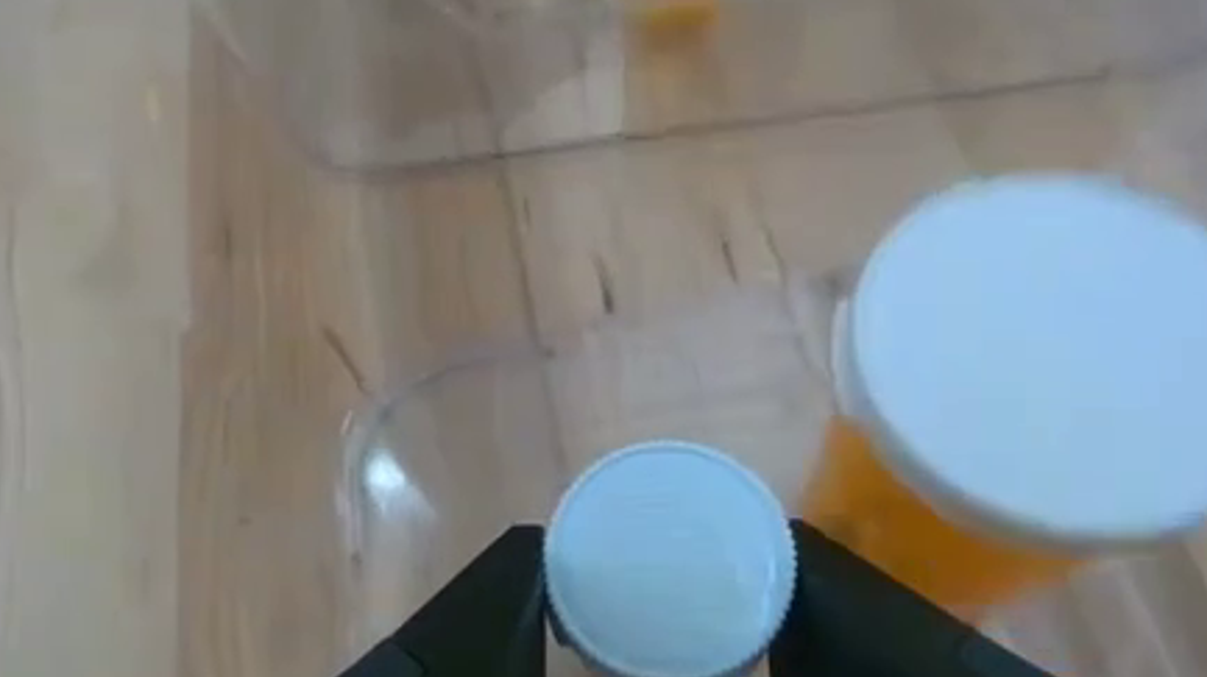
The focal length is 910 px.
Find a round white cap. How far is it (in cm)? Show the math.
Position in the image: (667, 530)
Edge pixels: (544, 564), (793, 564)
Span in the image = 793 - 544 = 249 px
Physical span ≈ 2.6 cm
Distance from the camera = focal length × physical span / span in the image = 910 × 2.6 / 249 = 9.5 cm
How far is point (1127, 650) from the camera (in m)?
0.154
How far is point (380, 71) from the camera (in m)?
0.234
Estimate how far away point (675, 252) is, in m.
0.200
